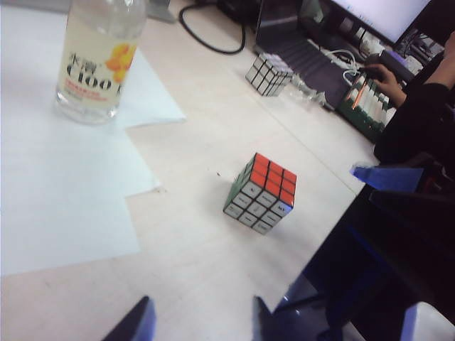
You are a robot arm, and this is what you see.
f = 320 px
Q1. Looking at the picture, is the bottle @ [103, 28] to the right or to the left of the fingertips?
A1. Left.

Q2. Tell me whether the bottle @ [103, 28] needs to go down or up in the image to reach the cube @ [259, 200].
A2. Down.

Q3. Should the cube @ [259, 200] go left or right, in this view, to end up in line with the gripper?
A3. Left.

